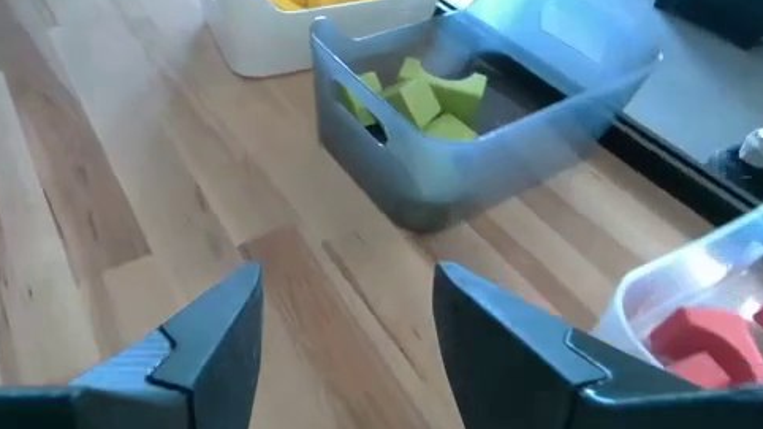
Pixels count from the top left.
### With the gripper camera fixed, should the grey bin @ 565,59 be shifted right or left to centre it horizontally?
Left.

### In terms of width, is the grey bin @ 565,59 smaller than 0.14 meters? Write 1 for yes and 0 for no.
0

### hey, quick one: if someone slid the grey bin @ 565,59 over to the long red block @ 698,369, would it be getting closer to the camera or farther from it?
Closer.

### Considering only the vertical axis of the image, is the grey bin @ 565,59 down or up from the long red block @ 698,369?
Up.

